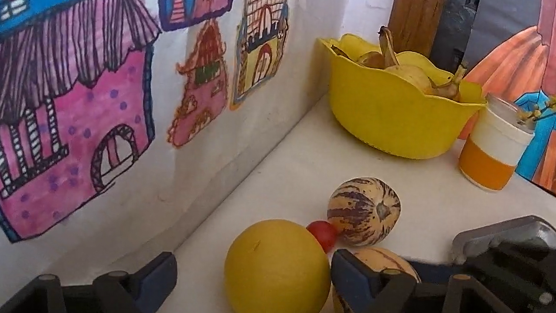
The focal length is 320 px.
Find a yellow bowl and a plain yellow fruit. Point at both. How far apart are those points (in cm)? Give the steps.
Yellow bowl: pixel (375, 104), depth ≈ 30.1 cm
Plain yellow fruit: pixel (275, 268), depth ≈ 13.2 cm
Offset across the image ≈ 15.9 cm
Depth offset = 30.1 − 13.2 = 16.9 cm
Distance = √(offset across the image² + depth offset²) = √(15.9² + 16.9²) = 23.2 cm
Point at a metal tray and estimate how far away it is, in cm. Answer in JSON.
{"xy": [508, 232], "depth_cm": 24.4}
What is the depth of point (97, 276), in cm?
11.9
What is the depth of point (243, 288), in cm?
13.5
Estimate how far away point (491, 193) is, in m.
0.325
